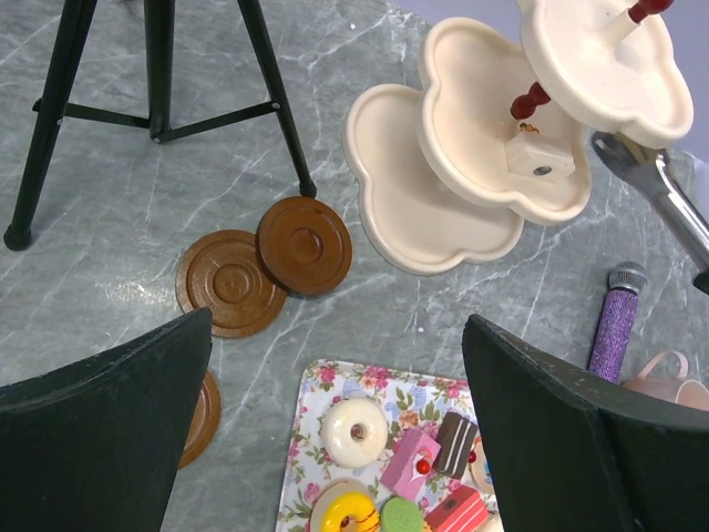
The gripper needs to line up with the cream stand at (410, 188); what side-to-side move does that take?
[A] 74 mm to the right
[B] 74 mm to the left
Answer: A
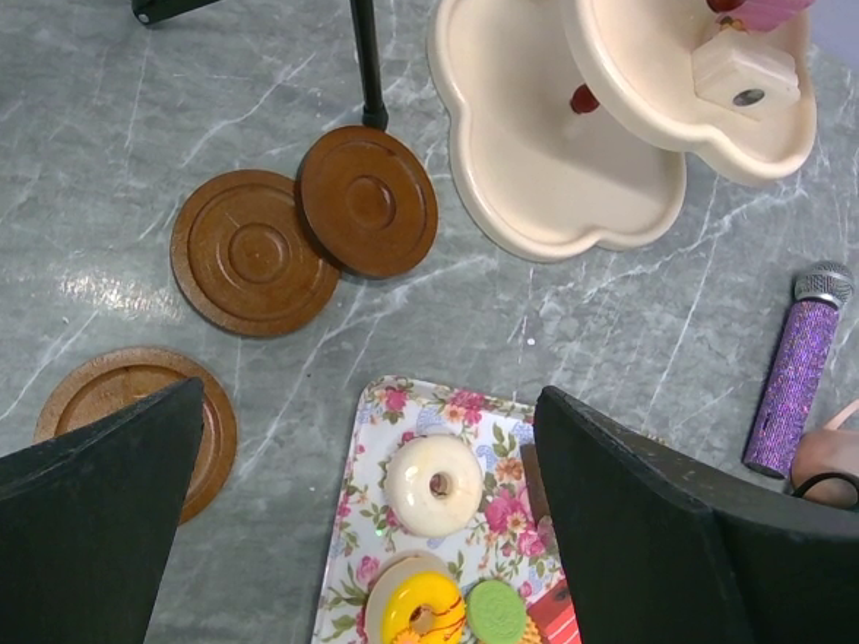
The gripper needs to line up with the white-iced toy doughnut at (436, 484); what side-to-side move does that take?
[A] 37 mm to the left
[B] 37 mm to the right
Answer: B
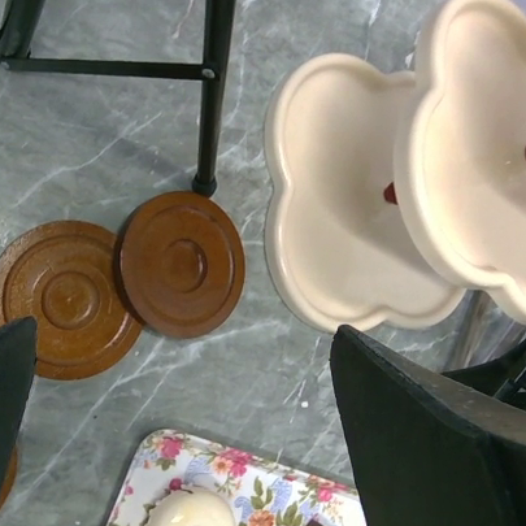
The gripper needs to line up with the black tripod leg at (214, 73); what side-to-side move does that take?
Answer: 10 mm to the right
